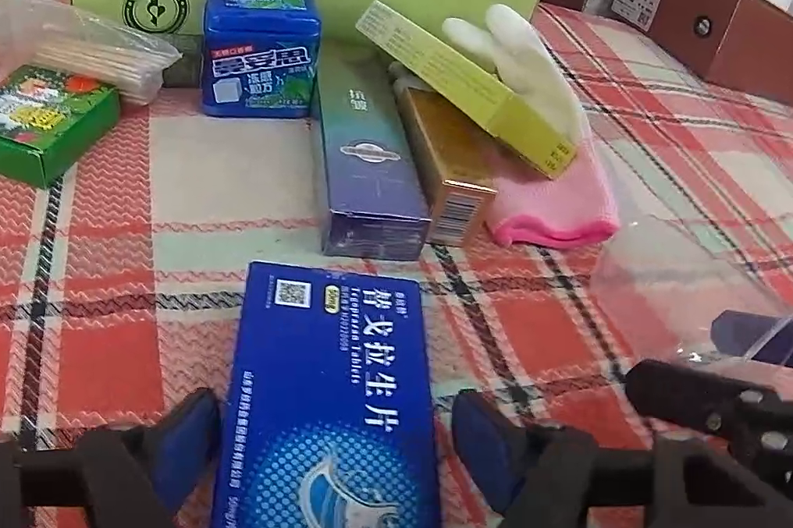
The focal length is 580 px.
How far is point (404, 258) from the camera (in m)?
0.219
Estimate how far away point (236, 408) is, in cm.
13.6
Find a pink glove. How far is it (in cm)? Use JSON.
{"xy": [548, 191], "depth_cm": 25.8}
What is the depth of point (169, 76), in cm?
27.9
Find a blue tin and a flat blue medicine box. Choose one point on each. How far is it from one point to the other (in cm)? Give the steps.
Blue tin: at (260, 44), depth ≈ 24.9 cm
Flat blue medicine box: at (337, 395), depth ≈ 14.3 cm
Difference in the image plane ≈ 13.6 cm
Depth difference = 24.9 - 14.3 = 10.6 cm
Straight-line distance = sqrt(difference in the image plane^2 + depth difference^2) = sqrt(13.6^2 + 10.6^2) = 17.2 cm
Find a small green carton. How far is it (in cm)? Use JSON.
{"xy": [33, 122], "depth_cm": 21.6}
